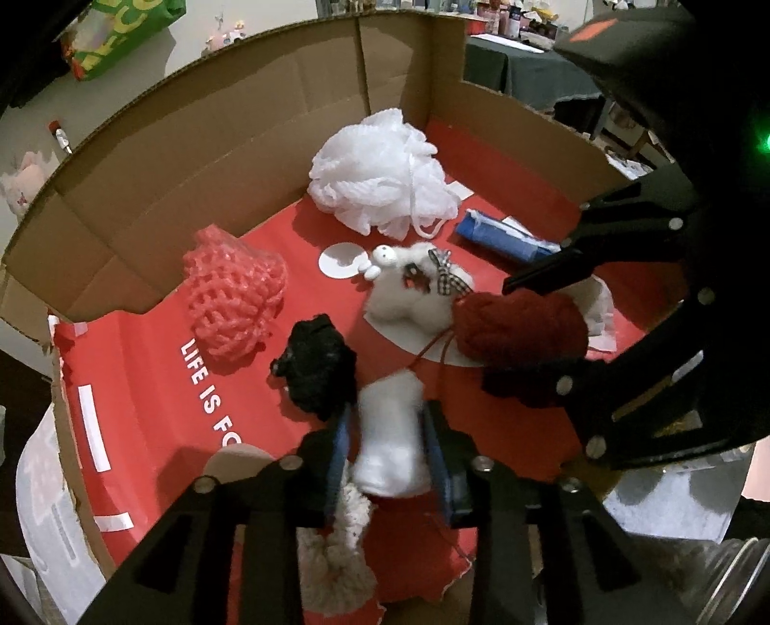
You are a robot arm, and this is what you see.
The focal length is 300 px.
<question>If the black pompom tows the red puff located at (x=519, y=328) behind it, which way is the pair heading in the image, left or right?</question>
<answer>Left</answer>
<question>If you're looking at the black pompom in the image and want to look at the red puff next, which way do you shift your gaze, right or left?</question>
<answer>Right</answer>
